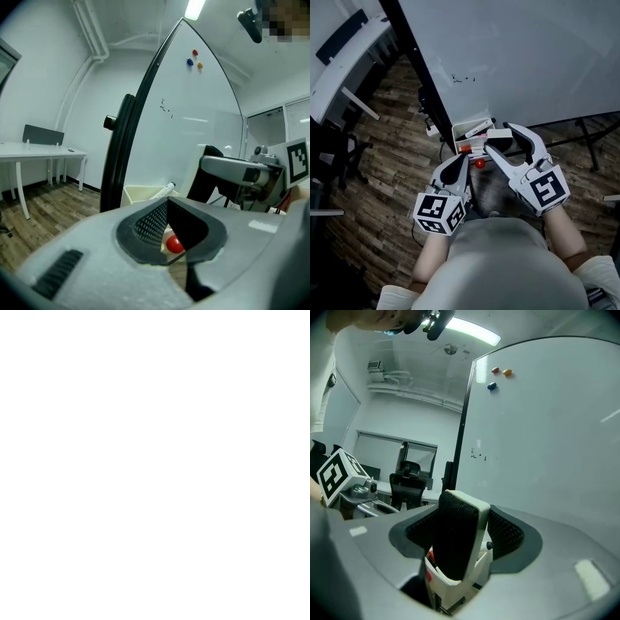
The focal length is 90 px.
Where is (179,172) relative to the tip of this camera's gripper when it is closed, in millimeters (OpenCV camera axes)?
(50, -1, 143)

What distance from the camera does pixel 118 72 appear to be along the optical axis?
1533 mm

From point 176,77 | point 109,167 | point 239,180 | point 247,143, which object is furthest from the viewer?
point 247,143

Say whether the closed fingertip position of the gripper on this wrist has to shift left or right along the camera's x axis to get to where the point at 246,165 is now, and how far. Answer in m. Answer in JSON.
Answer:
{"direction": "right", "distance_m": 0.094}

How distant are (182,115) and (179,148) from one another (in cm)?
8.9

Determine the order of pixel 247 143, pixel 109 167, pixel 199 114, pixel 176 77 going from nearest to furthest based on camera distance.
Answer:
pixel 109 167 → pixel 176 77 → pixel 199 114 → pixel 247 143

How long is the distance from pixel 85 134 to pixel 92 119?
0.323 m

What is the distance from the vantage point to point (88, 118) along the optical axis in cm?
154.4

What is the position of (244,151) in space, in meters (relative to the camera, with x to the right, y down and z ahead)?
(1.975, -0.065, 1.486)

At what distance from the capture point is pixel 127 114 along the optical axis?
5.80 inches

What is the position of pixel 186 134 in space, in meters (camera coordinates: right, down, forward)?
(0.088, -0.060, 0.245)

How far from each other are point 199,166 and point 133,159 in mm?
120

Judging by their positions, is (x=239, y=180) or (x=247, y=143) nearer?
(x=239, y=180)

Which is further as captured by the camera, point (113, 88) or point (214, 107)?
point (113, 88)

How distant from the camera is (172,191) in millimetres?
215

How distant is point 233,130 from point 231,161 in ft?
2.375

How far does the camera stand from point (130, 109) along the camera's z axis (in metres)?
0.148

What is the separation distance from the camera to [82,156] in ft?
4.887

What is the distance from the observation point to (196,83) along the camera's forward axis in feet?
0.791

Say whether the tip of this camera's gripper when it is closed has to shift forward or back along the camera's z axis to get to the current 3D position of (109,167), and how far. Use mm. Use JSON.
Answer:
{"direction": "forward", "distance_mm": 36}

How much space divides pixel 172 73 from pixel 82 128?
203.3 centimetres

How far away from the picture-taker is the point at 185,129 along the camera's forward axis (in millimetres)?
240

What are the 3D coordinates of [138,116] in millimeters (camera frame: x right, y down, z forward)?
(-33, -74, 168)

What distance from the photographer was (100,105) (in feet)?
5.084

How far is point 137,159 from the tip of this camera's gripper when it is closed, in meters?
0.100

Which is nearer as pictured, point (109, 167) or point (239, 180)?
point (239, 180)

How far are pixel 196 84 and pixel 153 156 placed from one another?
284mm
